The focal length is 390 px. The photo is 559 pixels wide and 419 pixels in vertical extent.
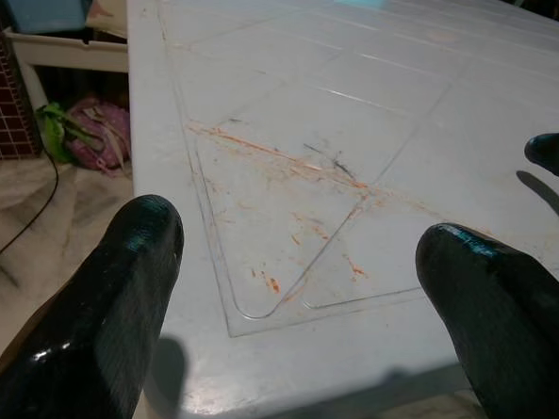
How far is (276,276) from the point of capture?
0.17 metres

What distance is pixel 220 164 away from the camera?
8.60 inches

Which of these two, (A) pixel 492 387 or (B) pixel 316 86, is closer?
(A) pixel 492 387

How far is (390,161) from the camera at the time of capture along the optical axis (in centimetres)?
24.5

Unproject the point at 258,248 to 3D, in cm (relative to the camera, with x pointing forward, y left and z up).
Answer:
(17.5, 0.9, -1.8)

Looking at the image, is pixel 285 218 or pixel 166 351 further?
pixel 285 218

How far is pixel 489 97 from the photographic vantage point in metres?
0.35

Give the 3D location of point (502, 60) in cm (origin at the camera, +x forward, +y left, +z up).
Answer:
(45.4, -26.6, 17.7)

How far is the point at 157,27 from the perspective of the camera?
0.37m

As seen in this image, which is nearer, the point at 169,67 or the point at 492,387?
the point at 492,387

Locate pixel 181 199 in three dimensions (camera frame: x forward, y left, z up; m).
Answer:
(0.193, 0.050, 0.005)

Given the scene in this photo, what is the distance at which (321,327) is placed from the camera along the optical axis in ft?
0.49

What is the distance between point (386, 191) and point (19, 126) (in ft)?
4.03

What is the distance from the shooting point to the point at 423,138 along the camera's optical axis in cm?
27.5

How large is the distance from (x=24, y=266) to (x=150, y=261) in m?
1.03

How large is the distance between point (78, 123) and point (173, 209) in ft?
3.85

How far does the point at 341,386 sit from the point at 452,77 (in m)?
0.35

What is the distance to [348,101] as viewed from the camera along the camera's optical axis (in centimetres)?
30.3

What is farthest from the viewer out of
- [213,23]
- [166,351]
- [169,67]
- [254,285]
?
[213,23]

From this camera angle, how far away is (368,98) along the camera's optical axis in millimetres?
313

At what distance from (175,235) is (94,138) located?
3.849ft

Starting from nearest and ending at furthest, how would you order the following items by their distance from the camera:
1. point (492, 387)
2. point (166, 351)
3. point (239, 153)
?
point (492, 387)
point (166, 351)
point (239, 153)

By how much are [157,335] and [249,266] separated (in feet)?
0.27
